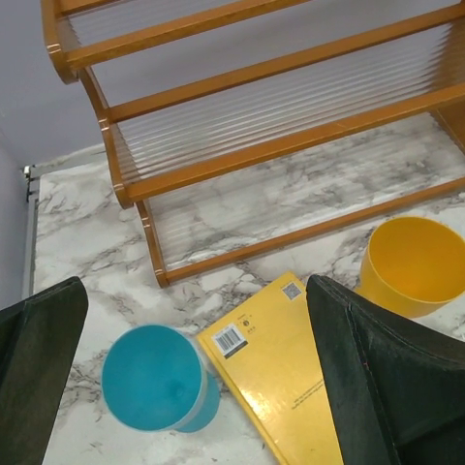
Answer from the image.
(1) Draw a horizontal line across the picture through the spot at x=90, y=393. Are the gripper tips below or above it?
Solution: In the picture, the gripper tips are above the spot at x=90, y=393.
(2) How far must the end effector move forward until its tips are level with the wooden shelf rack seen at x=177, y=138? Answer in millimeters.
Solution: Something like 391mm.
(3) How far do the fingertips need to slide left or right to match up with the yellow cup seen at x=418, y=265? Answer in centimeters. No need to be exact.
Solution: Just about 21cm right.
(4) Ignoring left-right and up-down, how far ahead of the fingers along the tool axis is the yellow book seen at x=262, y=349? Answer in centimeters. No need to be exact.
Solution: 10cm more.
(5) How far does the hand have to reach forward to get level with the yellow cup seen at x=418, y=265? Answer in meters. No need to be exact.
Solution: Close to 0.14m.
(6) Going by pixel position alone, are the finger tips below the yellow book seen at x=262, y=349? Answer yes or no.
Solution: No.
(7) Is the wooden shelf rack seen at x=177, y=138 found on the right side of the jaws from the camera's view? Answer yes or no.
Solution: no
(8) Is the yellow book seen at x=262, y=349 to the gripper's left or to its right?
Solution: I'd say right.
